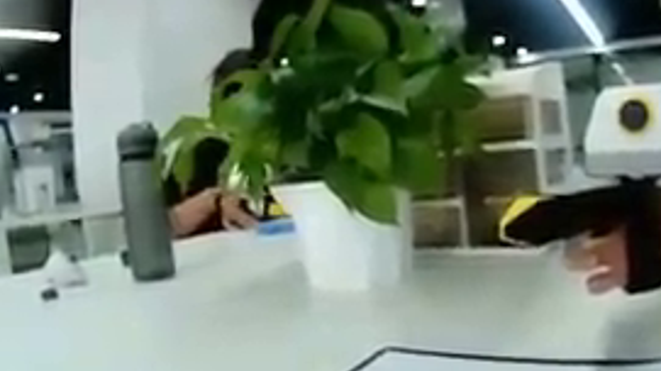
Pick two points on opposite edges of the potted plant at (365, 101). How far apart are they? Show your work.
True size ≈ 26.4 cm
Opposite edges: (284, 206), (427, 23)
Apparent size = √((427 - 284)² + (206 - 23)²) = 232 px
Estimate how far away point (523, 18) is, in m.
5.496
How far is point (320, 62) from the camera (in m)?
0.535
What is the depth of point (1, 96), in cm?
456.2
